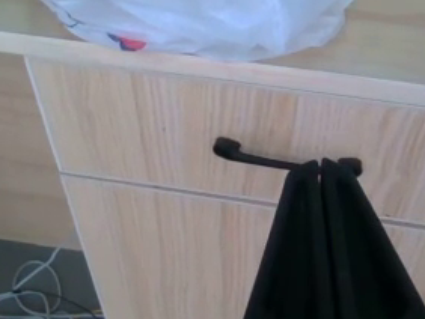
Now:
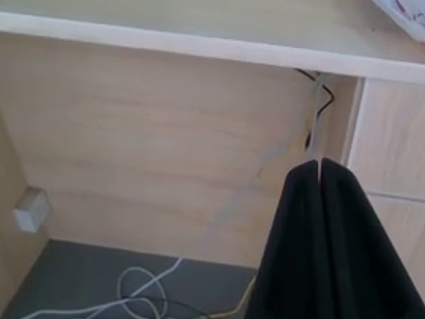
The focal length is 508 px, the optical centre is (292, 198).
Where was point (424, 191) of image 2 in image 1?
[138, 175]
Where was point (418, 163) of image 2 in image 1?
[117, 145]
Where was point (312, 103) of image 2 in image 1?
hidden
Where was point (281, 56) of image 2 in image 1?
out of view
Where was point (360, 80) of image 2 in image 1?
[22, 57]
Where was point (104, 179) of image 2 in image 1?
out of view
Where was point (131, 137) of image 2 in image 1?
[6, 128]
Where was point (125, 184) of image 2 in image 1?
[12, 176]
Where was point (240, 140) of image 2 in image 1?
hidden
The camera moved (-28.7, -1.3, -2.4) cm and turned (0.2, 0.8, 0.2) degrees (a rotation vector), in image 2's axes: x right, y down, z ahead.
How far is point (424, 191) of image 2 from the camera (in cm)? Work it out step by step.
Match in image 1: (138, 175)
Lens distortion: small
With the camera's turn undone = (138, 175) rotated by (-0.2, -0.8, -0.2) degrees = (130, 177)
Shift in x = 130 − 424 = -294 px
Pixels from centre = 130 − 292 = -162 px
Depth = (focal length × move right − pixels from centre × move ahead) ÷ shift = (508 × (-28.7) − (-162) × (-2.4)) ÷ (-294) = (-14579.6 − 388.8) ÷ (-294) = -14968.4 ÷ (-294) = 50.9 cm
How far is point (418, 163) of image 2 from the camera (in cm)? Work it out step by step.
Match in image 1: (117, 145)
Lens distortion: small
With the camera's turn undone = (117, 145) rotated by (-0.2, -0.8, -0.2) degrees = (109, 147)
Shift in x = 109 − 418 = -309 px
Pixels from centre = 109 − 292 = -183 px
Depth = (focal length × move right − pixels from centre × move ahead) ÷ shift = (508 × (-28.7) − (-183) × (-2.4)) ÷ (-309) = (-14579.6 − 439.2) ÷ (-309) = -15018.8 ÷ (-309) = 48.6 cm
